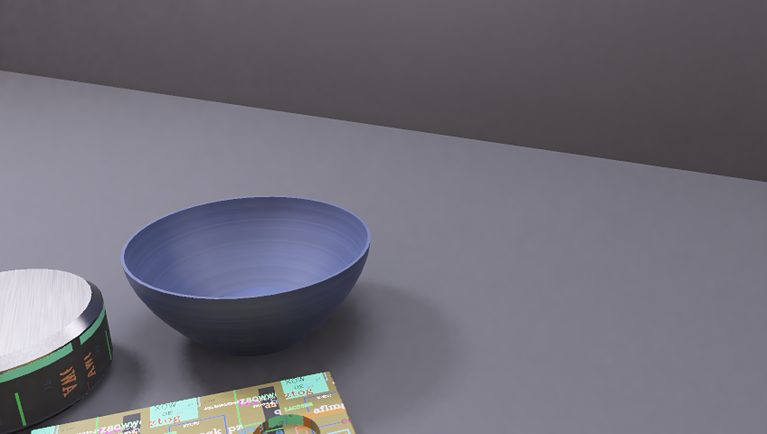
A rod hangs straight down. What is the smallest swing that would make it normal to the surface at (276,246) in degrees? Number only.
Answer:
55
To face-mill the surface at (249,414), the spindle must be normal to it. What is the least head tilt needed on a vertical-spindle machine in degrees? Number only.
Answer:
0
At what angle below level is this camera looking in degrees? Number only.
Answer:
23
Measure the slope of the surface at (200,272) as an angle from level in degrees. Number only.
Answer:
51
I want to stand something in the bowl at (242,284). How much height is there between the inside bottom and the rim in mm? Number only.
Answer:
42
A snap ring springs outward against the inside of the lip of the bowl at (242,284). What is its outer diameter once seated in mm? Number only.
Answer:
111
